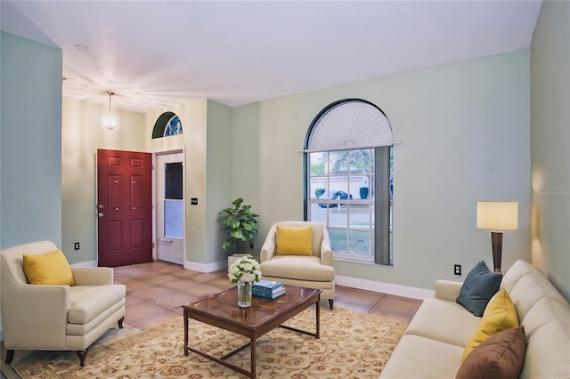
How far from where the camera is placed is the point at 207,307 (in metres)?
2.43

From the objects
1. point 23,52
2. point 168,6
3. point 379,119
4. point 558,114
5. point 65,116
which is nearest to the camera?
point 558,114

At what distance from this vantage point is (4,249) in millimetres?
2705

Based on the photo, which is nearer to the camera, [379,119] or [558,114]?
[558,114]

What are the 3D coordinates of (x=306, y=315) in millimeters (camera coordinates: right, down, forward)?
(230, 1326, 3342)

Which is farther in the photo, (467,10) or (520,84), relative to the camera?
(520,84)

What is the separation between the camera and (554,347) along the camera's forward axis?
1.11 metres

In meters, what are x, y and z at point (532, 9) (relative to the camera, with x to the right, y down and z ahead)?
(2.05, -1.50, 2.63)

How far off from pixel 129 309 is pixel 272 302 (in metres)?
1.94

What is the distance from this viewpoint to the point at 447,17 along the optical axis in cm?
277

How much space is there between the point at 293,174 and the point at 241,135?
4.28ft

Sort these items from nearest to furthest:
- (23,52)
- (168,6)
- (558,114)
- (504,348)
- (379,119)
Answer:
(504,348) < (558,114) < (168,6) < (23,52) < (379,119)

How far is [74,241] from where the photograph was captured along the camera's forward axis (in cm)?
516

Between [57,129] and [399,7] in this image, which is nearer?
[399,7]

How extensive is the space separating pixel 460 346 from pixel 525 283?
1.76 feet

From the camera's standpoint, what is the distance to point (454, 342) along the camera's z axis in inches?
74.9

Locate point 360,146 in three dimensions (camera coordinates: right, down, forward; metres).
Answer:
(1.02, -0.59, 4.32)

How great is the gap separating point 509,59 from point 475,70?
0.33 m

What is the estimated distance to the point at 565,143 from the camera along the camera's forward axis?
188 cm

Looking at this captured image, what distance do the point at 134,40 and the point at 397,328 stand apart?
3817 millimetres

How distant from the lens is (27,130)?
10.3 ft

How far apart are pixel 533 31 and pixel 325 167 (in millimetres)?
2729

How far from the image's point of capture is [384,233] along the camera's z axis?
13.8 feet
